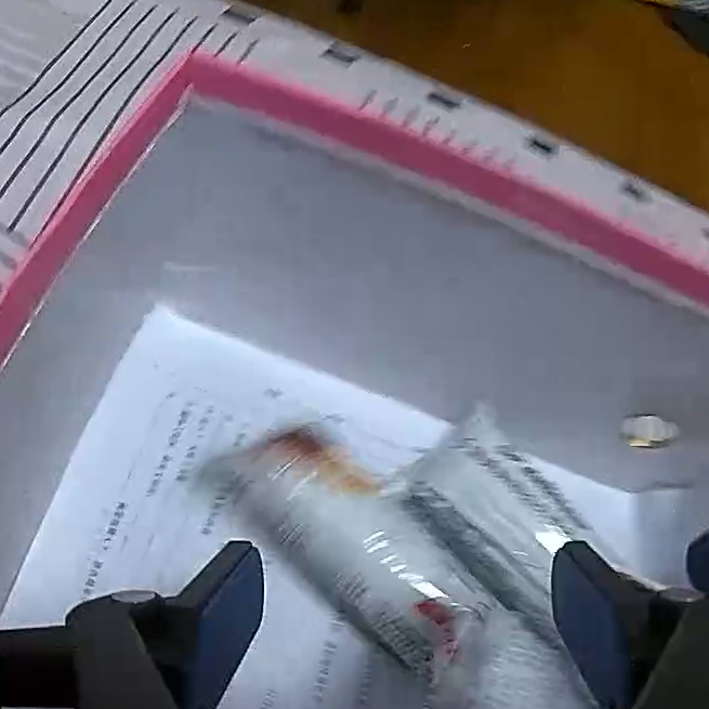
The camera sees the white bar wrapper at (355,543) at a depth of 22.0 centimeters.
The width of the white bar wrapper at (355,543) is 3.4 centimeters.
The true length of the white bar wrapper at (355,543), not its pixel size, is 8.5 centimeters.
